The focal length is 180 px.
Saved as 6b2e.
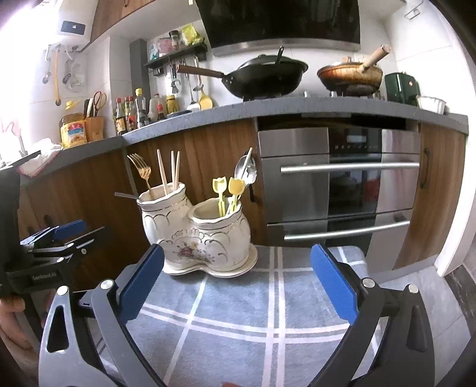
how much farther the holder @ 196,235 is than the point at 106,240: 0.11 m
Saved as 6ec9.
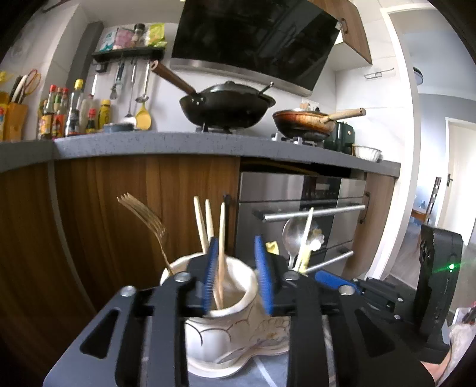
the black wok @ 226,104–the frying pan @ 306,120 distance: 0.36 m
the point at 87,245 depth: 0.33 m
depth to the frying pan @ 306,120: 0.69 m
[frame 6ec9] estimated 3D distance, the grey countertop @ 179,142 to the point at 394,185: 1.18 m
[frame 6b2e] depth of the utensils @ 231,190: 0.27 m
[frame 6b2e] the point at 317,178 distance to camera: 0.50 m
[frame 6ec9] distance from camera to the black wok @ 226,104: 0.55 m
